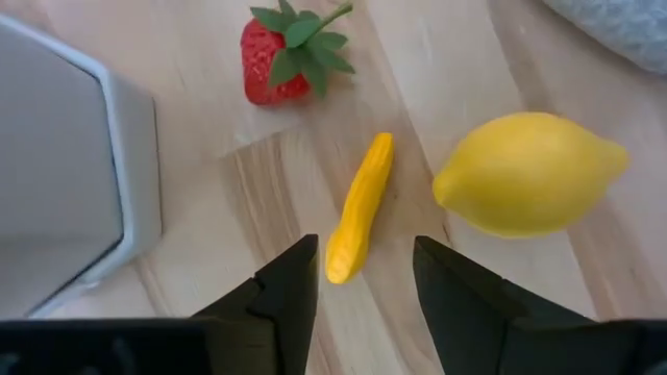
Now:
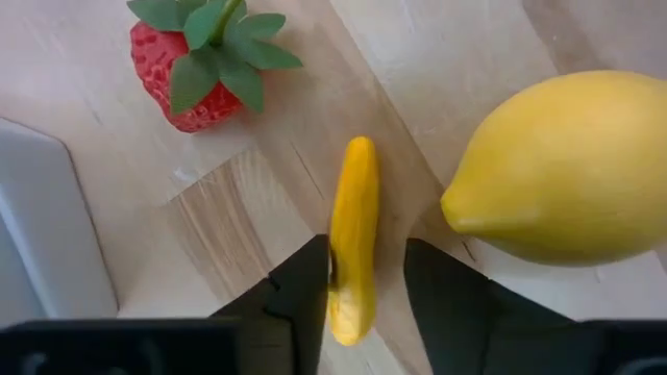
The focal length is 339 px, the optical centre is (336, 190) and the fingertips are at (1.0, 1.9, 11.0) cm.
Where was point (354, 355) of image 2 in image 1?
[343, 296]
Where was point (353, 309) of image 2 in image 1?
[349, 253]
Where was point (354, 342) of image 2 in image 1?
[344, 280]
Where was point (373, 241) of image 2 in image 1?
[377, 209]
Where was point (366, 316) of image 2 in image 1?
[357, 261]
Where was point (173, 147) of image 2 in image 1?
[238, 114]
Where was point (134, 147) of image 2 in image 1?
[207, 109]
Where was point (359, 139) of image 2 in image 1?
[385, 133]
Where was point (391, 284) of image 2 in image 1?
[380, 243]
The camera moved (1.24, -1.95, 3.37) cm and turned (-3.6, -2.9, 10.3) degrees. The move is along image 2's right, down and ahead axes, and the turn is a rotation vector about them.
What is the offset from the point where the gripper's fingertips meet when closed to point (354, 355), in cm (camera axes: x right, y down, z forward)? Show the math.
Same point in image 1: (343, 296)
Lens distortion: small
Without the rotation = (343, 296) rotated by (3.6, 2.9, -10.3) degrees = (377, 269)
Shift in y = 269 - 355 = -86 px
Pixels from centre = 269 - 190 = 79 px
Depth = (focal length * move down - pixels from centre * move ahead) / shift = (339 * (-1.95) - 79 * 3.37) / (-86) = (-661.05 - 266.23) / (-86) = -927.28 / (-86) = 10.8 cm
Right of the camera = (x - centre x) * depth / focal length = (354 - 336) * 10.8 / 339 = 0.6 cm
Down from the camera = (y - centre y) * depth / focal length = (355 - 190) * 10.8 / 339 = 5.3 cm
Offset = (right, down, depth) - fingertips = (0.6, 5.3, 10.8) - (1.0, 1.9, 11.0) = (-0.4, 3.4, -0.2) cm
Between the fingers? no
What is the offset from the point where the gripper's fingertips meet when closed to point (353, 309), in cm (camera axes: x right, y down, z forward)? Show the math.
Same point in image 1: (349, 253)
Lens distortion: small
Without the rotation = (349, 253) rotated by (3.6, 2.9, -10.3) degrees = (375, 227)
Shift in y = 227 - 309 = -82 px
Pixels from centre = 227 - 190 = 37 px
Depth = (focal length * move down - pixels from centre * move ahead) / shift = (339 * (-1.95) - 37 * 3.37) / (-82) = (-661.05 - 124.69) / (-82) = -785.74 / (-82) = 9.6 cm
Right of the camera = (x - centre x) * depth / focal length = (353 - 336) * 9.6 / 339 = 0.5 cm
Down from the camera = (y - centre y) * depth / focal length = (309 - 190) * 9.6 / 339 = 3.4 cm
Offset = (right, down, depth) - fingertips = (0.5, 3.4, 9.6) - (1.0, 1.9, 11.0) = (-0.5, 1.5, -1.4) cm
Between the fingers? yes
